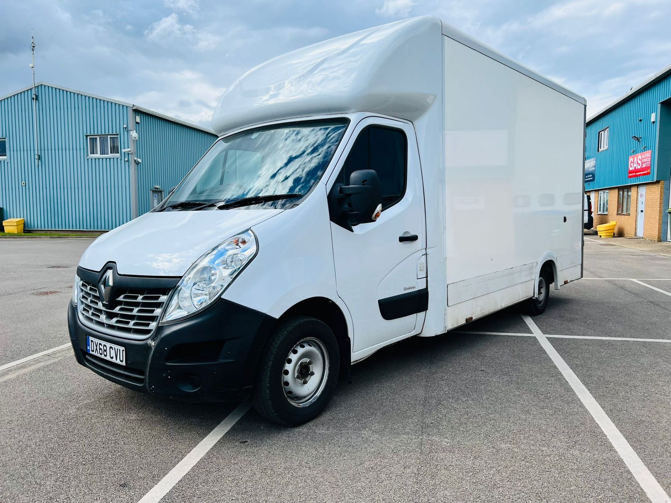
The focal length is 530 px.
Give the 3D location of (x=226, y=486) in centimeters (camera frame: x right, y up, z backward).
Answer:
(-59, -129, -289)

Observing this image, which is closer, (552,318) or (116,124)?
(552,318)

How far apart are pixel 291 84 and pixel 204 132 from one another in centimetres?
2689

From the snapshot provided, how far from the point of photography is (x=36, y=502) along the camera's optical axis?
2.73 metres

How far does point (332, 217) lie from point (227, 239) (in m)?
0.80

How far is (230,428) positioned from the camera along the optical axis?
3627 millimetres

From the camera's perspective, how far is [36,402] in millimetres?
4090

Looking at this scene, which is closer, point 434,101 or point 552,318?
point 434,101

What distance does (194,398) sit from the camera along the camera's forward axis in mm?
3230

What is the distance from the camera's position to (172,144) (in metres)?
27.0

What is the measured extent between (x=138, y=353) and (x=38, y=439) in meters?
1.00

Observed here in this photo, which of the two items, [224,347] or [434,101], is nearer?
[224,347]

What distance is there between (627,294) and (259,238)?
8117 millimetres

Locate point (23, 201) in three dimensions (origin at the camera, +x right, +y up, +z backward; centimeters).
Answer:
(-1513, 241, -2559)

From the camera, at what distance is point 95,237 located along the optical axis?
23250 mm

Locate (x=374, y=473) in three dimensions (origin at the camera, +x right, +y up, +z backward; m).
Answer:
(0.22, -1.27, -3.01)

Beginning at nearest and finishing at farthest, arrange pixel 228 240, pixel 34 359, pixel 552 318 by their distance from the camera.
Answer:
pixel 228 240 < pixel 34 359 < pixel 552 318

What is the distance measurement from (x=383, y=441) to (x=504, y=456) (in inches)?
29.3

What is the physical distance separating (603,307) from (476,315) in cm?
371

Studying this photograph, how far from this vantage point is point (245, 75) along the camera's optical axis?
5016 mm

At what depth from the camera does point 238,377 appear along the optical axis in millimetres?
3213

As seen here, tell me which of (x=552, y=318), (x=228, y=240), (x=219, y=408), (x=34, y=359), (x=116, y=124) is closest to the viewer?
(x=228, y=240)

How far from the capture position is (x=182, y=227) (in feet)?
11.9
